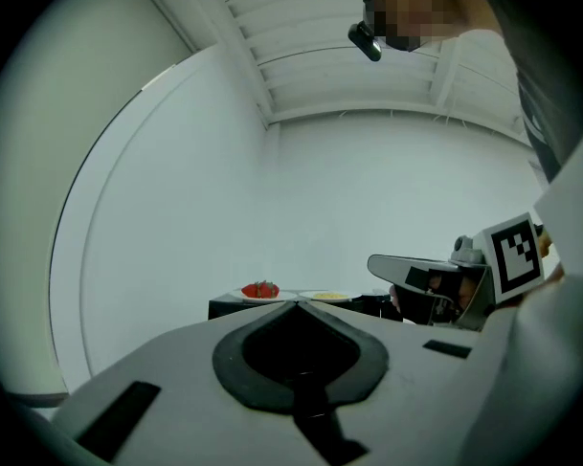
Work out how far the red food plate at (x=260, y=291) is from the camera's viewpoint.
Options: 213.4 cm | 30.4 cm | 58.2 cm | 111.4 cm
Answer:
30.4 cm
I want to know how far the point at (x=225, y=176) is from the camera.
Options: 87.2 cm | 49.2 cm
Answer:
87.2 cm
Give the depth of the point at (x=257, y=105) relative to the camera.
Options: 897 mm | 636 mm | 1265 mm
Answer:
1265 mm
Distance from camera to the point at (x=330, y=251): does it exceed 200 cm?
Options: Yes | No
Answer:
No
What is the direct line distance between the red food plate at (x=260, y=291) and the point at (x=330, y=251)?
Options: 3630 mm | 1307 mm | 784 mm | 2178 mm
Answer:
784 mm
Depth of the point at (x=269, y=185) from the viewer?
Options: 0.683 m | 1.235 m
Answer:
1.235 m
